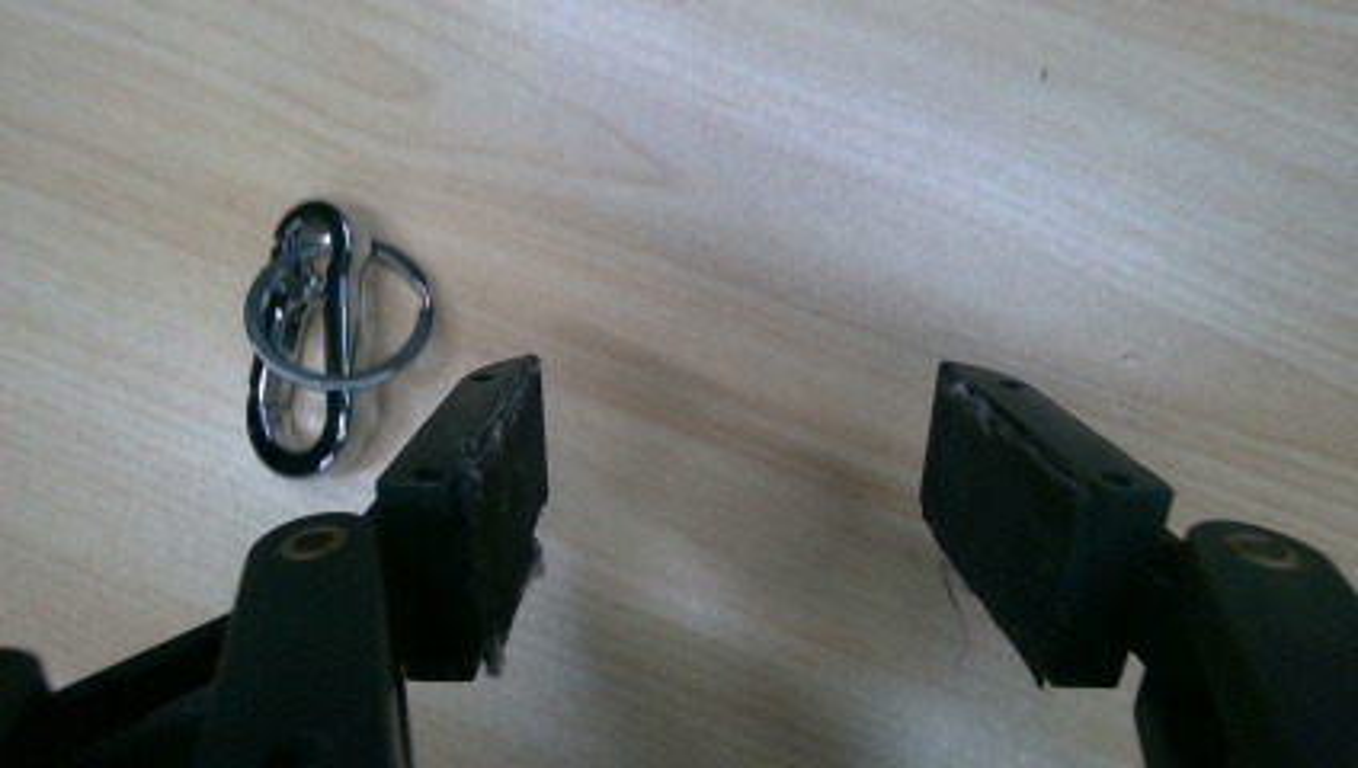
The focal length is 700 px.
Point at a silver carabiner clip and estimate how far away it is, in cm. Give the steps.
Location: (296, 289)
Endpoints: (247, 431), (380, 243)
Apparent size = sqrt((380 - 247)^2 + (431 - 243)^2) = 230 px
Real size ≈ 4.1 cm
Depth = focal length * real size / apparent size = 700 * 4.1 / 230 = 12.5 cm
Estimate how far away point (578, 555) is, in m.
0.12
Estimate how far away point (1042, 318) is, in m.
0.12
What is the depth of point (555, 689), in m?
0.12
